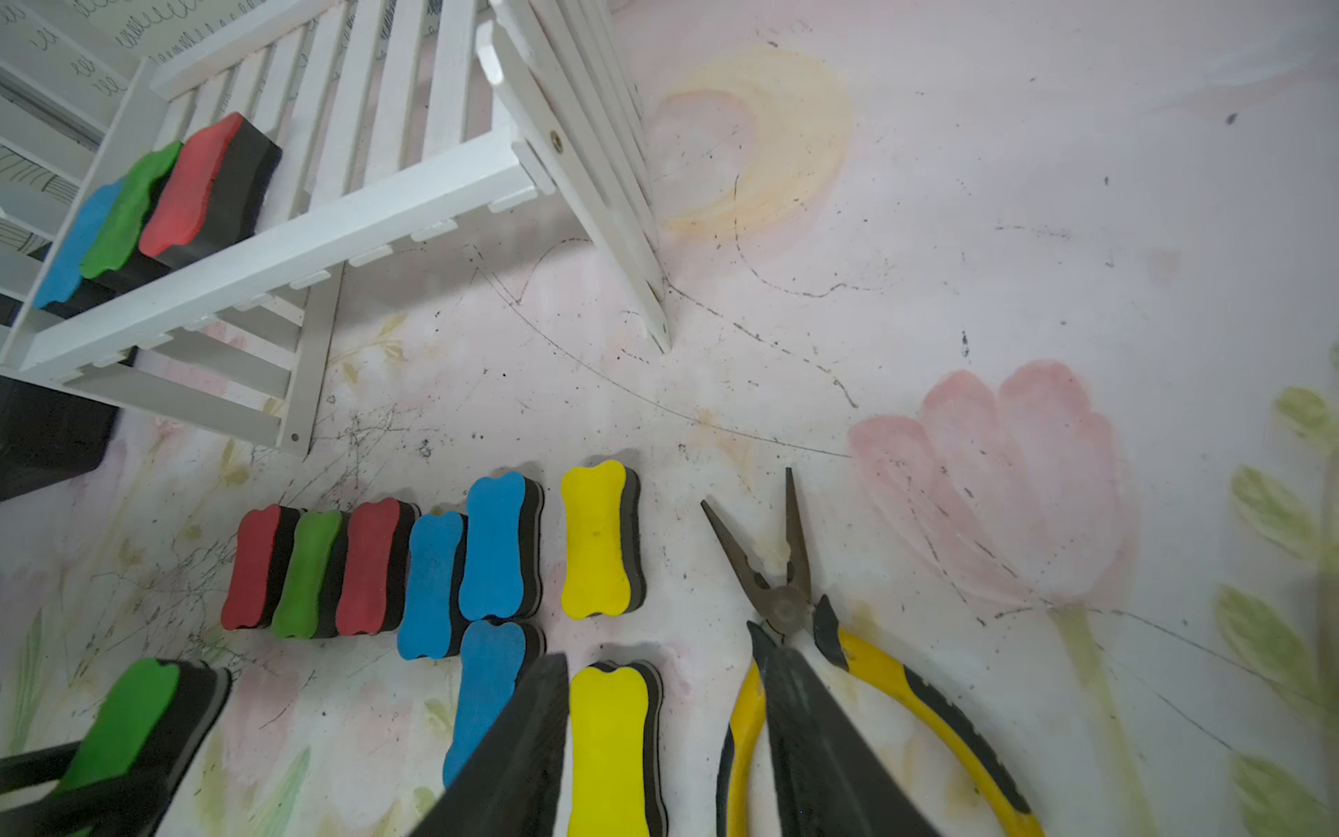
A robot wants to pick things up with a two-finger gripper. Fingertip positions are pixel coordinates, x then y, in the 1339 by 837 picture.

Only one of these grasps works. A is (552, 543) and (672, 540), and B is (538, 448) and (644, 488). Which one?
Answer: A

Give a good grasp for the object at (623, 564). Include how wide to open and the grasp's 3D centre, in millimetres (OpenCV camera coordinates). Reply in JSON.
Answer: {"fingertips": [[563, 545], [656, 534]], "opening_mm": 53, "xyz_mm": [-28, 64, 248]}

